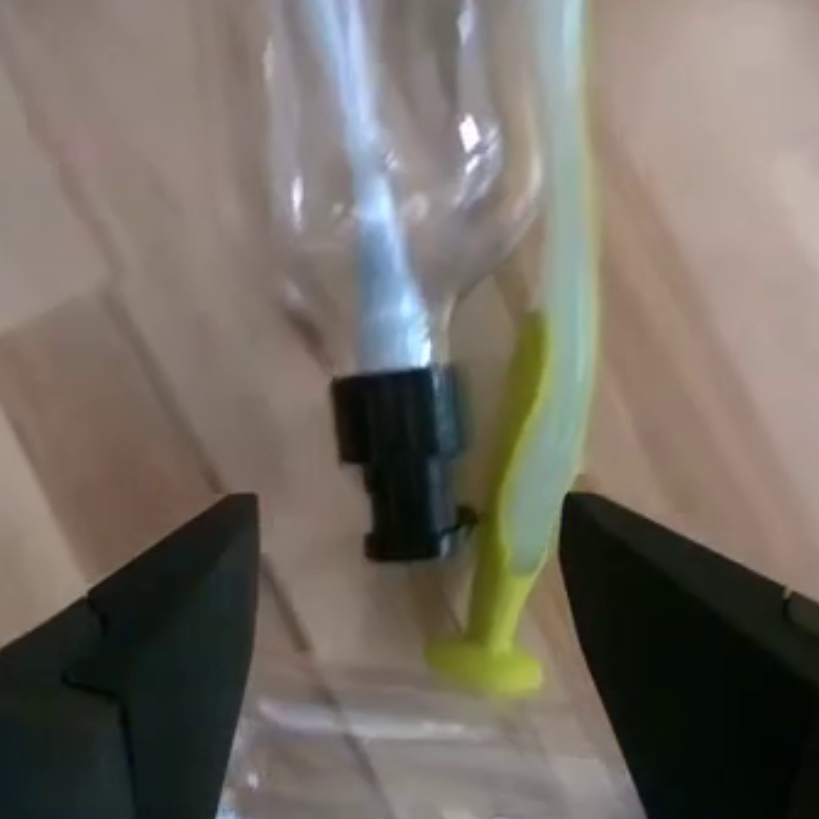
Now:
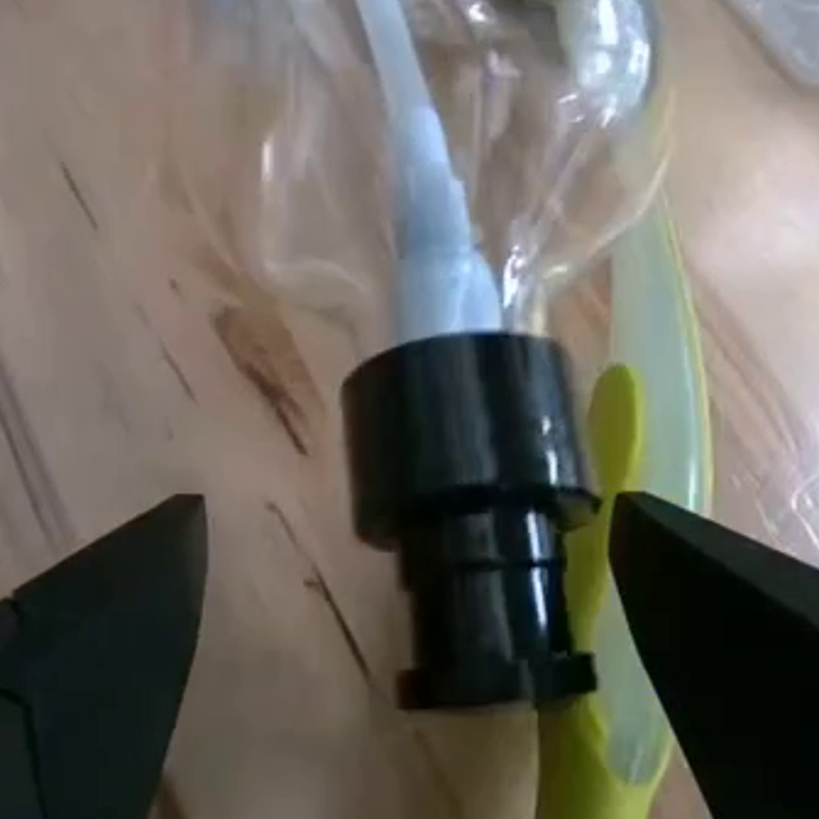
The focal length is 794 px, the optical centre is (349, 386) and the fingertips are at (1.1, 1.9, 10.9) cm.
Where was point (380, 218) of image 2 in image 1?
[353, 271]
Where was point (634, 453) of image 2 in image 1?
[542, 376]
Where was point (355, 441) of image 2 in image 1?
[341, 421]
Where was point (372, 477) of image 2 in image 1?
[346, 440]
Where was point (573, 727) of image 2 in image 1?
[491, 548]
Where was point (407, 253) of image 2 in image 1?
[365, 310]
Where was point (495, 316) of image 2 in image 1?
[419, 352]
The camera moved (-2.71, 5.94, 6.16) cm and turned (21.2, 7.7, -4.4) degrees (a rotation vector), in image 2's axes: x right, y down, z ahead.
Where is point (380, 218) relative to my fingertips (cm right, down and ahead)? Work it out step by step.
In image 1: (353, 271)
Lens distortion: small
Corrected for the turn = (353, 271) rotated by (-21.2, -7.7, 4.4) degrees = (241, 566)
Shift in y = 566 - 218 = 348 px
Pixels from centre = 566 - 386 = 180 px
Depth = (focal length * move down - pixels from centre * move ahead) / shift = (794 * 5.94 - 180 * 6.16) / 348 = (4716.36 - 1108.8) / 348 = 3607.56 / 348 = 10.4 cm
Right of the camera = (x - centre x) * depth / focal length = (380 - 349) * 10.4 / 794 = 0.4 cm
Down from the camera = (y - centre y) * depth / focal length = (218 - 386) * 10.4 / 794 = -2.2 cm
Offset = (right, down, depth) - fingertips = (0.4, -2.2, 10.4) - (1.1, 1.9, 10.9) = (-0.7, -4.1, -0.5) cm
Would the fingertips close on that exact spot? no
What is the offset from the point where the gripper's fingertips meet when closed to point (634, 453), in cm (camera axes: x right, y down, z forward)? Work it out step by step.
In image 1: (542, 376)
Lens distortion: small
Corrected for the turn = (542, 376) rotated by (-21.2, -7.7, 4.4) degrees = (429, 691)
Shift in y = 691 - 453 = 238 px
Pixels from centre = 691 - 386 = 305 px
Depth = (focal length * move down - pixels from centre * move ahead) / shift = (794 * 5.94 - 305 * 6.16) / 238 = (4716.36 - 1878.8) / 238 = 2837.56 / 238 = 11.9 cm
Right of the camera = (x - centre x) * depth / focal length = (634 - 349) * 11.9 / 794 = 4.3 cm
Down from the camera = (y - centre y) * depth / focal length = (453 - 386) * 11.9 / 794 = 1.0 cm
Offset = (right, down, depth) - fingertips = (4.3, 1.0, 11.9) - (1.1, 1.9, 10.9) = (3.2, -0.9, 1.0) cm
Would the fingertips close on that exact spot? maybe
